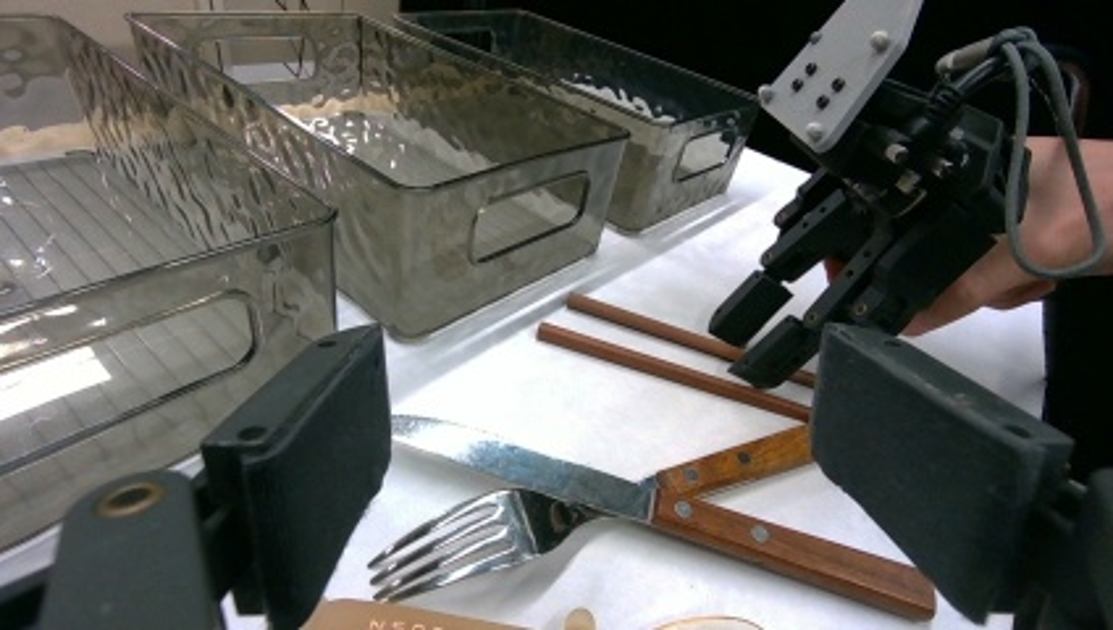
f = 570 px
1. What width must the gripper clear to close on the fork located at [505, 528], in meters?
I'd say 0.022 m.
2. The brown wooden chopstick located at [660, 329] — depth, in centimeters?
Somewhere near 29.5 cm.
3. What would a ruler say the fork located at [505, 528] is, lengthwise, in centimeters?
It measures roughly 6.9 cm.
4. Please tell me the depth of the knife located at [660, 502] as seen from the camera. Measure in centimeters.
Estimated at 19.4 cm.
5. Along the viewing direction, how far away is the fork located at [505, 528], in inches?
6.9 in.
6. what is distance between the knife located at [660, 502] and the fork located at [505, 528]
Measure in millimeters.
Close to 54 mm.
